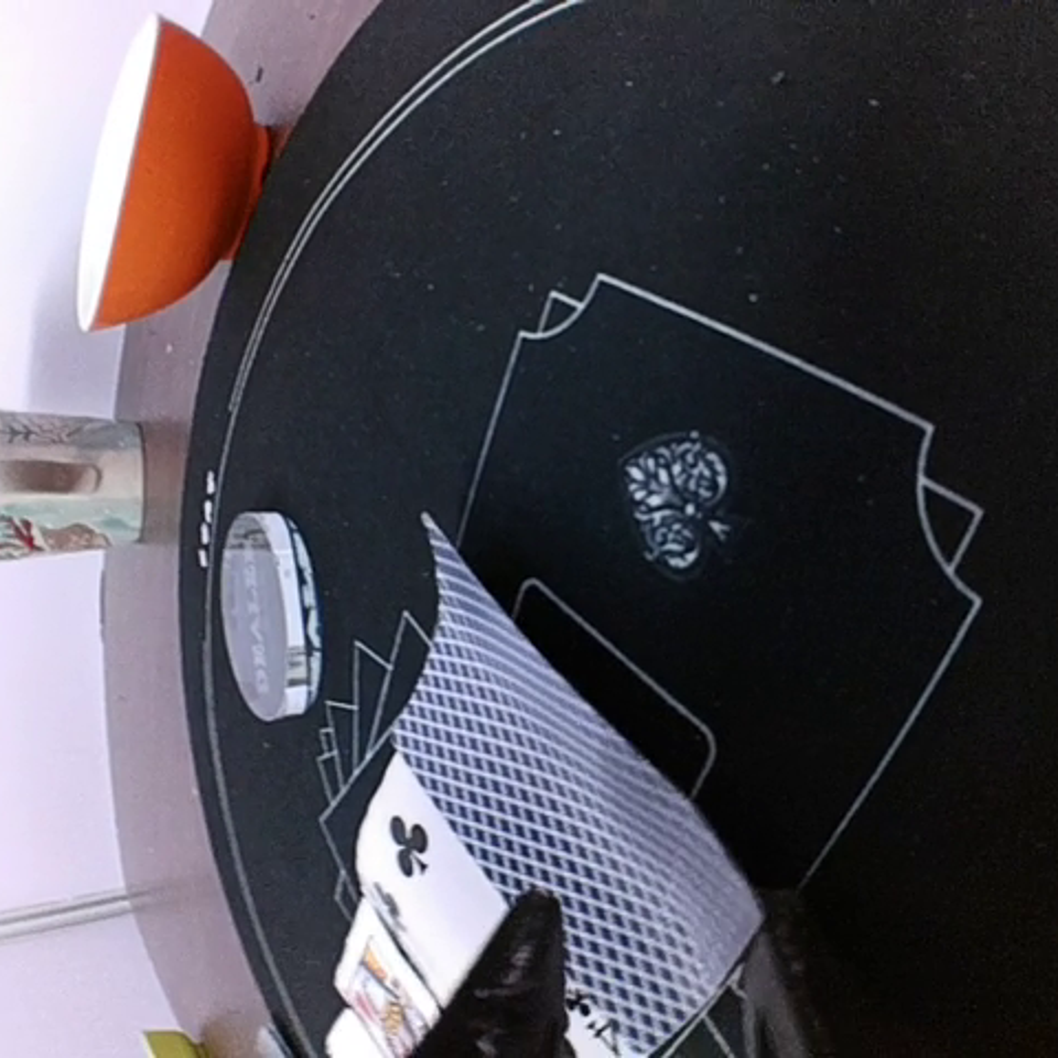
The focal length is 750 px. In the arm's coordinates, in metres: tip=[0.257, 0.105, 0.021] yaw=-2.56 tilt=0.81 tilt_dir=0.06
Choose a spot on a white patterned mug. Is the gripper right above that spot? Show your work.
White patterned mug: at (23, 486)
Going straight down, the gripper lands at: (689, 905)
Offset right in the image ≈ -0.379 m
Offset up in the image ≈ 0.073 m
Image right, in the arm's axes = (cos(yaw), sin(yaw)) = (cos(-2.56), sin(-2.56)) = (-0.836, -0.549)
Image up, in the arm's axes = (-sin(yaw), cos(yaw)) = (0.549, -0.836)
Move = offset right * image right + offset up * image up = -0.379 * (-0.836, -0.549) + 0.073 * (0.549, -0.836) = (0.357, 0.147) m
Target = tip + move = (0.257, 0.105) + (0.357, 0.147) = (0.614, 0.252) m
Length of the move = sqrt(0.357^2 + 0.147^2) = 0.386 m
Lined up (within 0.02 m)? 0.386 >= 0.02, so no
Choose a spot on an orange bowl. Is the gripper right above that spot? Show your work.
Orange bowl: at (184, 148)
Going straight down, the gripper lands at: (689, 905)
Offset right in the image ≈ -0.164 m
Offset up in the image ≈ 0.168 m
Image right, in the arm's axes = (cos(yaw), sin(yaw)) = (cos(-2.56), sin(-2.56)) = (-0.836, -0.549)
Image up, in the arm's axes = (-sin(yaw), cos(yaw)) = (0.549, -0.836)
Move = offset right * image right + offset up * image up = -0.164 * (-0.836, -0.549) + 0.168 * (0.549, -0.836) = (0.229, -0.050) m
Target = tip + move = (0.257, 0.105) + (0.229, -0.050) = (0.486, 0.055) m
Length of the move = sqrt(0.229^2 + (-0.050)^2) = 0.234 m
Lined up (within 0.02 m)? 0.234 >= 0.02, so no
